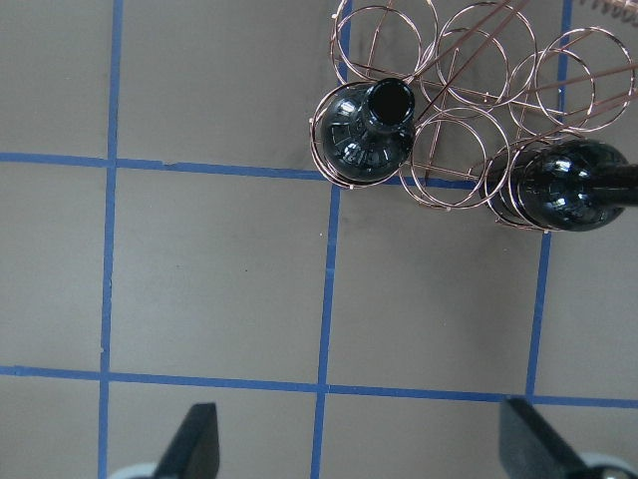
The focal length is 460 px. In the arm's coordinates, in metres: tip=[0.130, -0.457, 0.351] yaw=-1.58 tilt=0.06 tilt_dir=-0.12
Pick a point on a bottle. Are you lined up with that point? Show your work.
Bottle: pixel (369, 119)
Where the gripper would land: (331, 282)
Gap right in the picture ~ 0.018 m
Gap up in the picture ~ 0.123 m
Picture right, in the arm's axes = (cos(yaw), sin(yaw)) = (cos(-1.58), sin(-1.58)) = (-0.009, -1.000)
Picture up, in the arm's axes = (-sin(yaw), cos(yaw)) = (1.000, -0.009)
Move = gap right * picture right + gap up * picture up = 0.018 * (-0.009, -1.000) + 0.123 * (1.000, -0.009) = (0.123, -0.019) m
Goal = tip + move = (0.130, -0.457) + (0.123, -0.019) = (0.253, -0.476) m
Length of the move = sqrt(0.123**2 + (-0.019)**2) = 0.124 m
Lined up (within 0.02 m)? 0.124 >= 0.02, so no
